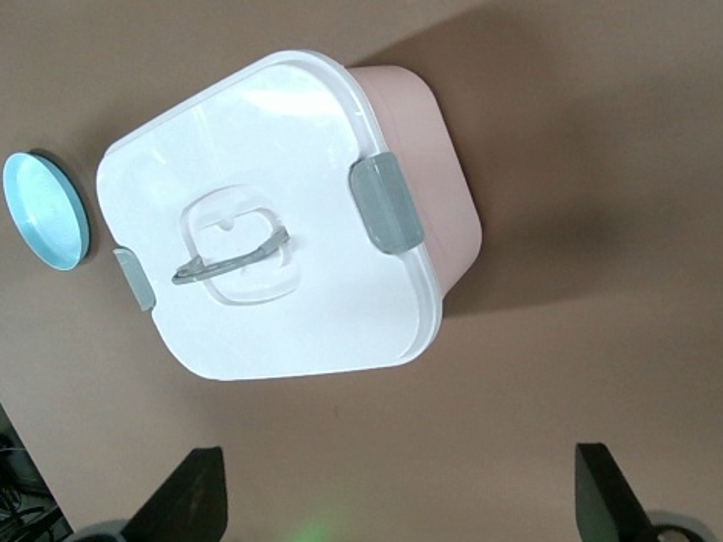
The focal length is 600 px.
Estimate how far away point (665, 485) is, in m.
0.54
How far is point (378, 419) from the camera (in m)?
0.70
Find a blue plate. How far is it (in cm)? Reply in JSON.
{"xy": [45, 206], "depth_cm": 88.8}
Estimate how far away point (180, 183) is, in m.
0.48
